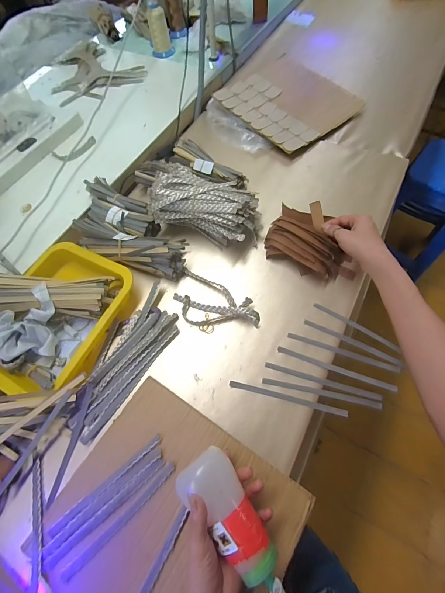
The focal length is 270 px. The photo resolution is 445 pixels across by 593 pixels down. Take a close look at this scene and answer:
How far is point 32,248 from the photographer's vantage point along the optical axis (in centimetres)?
52.3

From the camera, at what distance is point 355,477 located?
3.037 feet

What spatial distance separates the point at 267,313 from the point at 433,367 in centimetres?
23.1

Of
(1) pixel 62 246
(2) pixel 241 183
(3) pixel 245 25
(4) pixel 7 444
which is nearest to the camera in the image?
(4) pixel 7 444

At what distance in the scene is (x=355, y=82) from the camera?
0.752m

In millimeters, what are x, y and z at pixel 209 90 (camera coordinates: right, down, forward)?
(-36, -547, 726)

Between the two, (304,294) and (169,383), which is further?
(304,294)

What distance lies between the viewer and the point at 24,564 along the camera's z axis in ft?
1.113

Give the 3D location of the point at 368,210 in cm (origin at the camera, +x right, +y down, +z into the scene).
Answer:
(28.9, -17.1, 54.1)

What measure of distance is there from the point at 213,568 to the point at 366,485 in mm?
882

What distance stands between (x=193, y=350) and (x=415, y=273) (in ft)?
3.724

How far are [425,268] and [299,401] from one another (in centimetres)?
101.2

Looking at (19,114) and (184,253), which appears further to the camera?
(19,114)

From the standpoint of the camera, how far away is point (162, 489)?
36.5 cm

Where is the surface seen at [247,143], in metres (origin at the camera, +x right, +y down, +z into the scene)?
(0.058, -0.362, 0.645)

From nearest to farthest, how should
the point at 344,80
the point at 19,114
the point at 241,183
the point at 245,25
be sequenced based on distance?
the point at 241,183 < the point at 19,114 < the point at 344,80 < the point at 245,25

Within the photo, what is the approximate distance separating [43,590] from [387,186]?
825 mm

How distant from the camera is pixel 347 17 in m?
0.884

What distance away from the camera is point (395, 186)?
551 mm

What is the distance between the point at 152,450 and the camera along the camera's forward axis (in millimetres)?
384

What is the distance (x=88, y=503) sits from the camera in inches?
14.20

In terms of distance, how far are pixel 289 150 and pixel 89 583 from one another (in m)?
0.786

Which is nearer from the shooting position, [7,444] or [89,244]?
[7,444]
